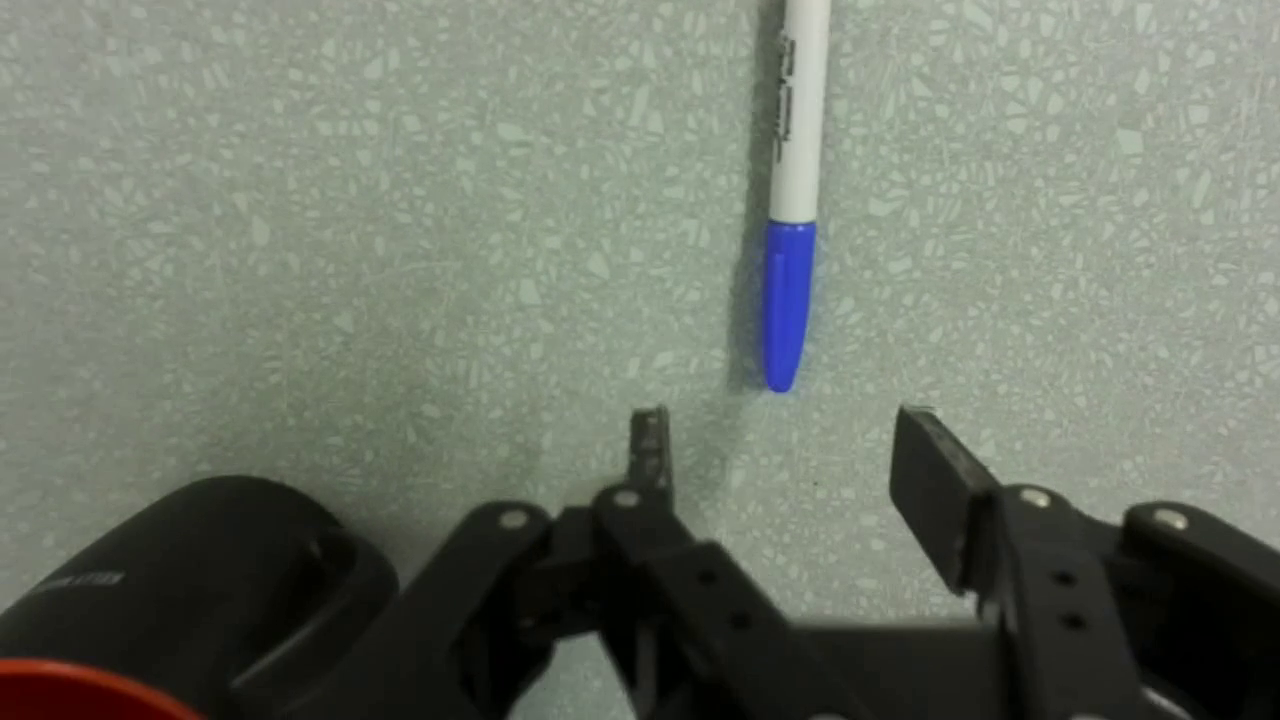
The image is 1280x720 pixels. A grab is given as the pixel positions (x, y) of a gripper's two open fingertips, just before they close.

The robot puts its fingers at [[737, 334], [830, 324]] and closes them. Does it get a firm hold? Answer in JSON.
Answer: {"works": true}

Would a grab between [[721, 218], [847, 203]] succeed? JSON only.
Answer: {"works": false, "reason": "slips"}

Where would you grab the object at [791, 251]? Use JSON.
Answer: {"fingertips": [[723, 284], [846, 284]]}

